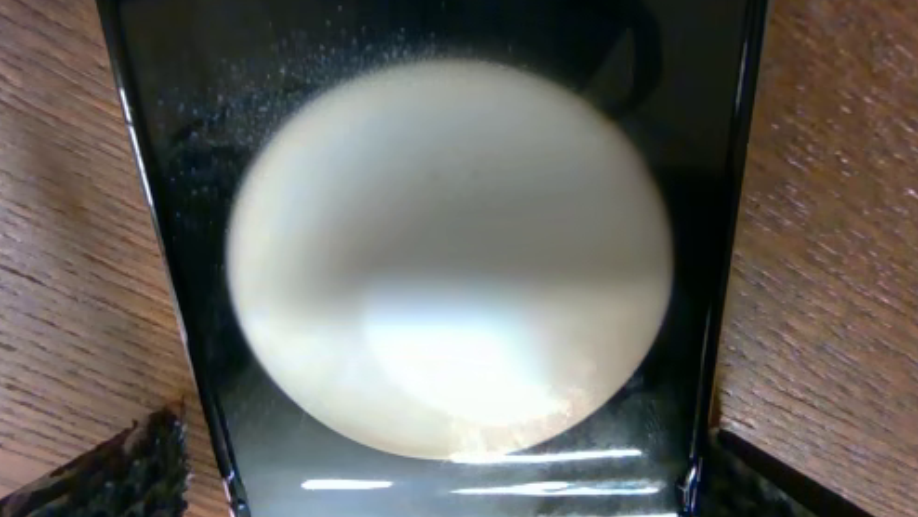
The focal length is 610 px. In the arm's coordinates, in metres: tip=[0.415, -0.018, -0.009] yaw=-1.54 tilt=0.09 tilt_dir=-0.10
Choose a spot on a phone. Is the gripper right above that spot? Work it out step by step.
Phone: pixel (264, 2)
Spot straight below the gripper: (442, 458)
Error right in the picture ≈ -0.021 m
Error up in the picture ≈ 0.067 m
Picture right, in the arm's axes = (cos(yaw), sin(yaw)) = (cos(-1.54), sin(-1.54)) = (0.031, -1.000)
Picture up, in the arm's axes = (-sin(yaw), cos(yaw)) = (1.000, 0.031)
Move = error right × picture right + error up × picture up = -0.021 × (0.031, -1.000) + 0.067 × (1.000, 0.031) = (0.066, 0.023) m
Target = tip + move = (0.415, -0.018) + (0.066, 0.023) = (0.481, 0.005) m
Distance to move = √(0.066² + 0.023²) = 0.070 m
Lined up (within 0.02 m)? 0.070 ≥ 0.02, so no
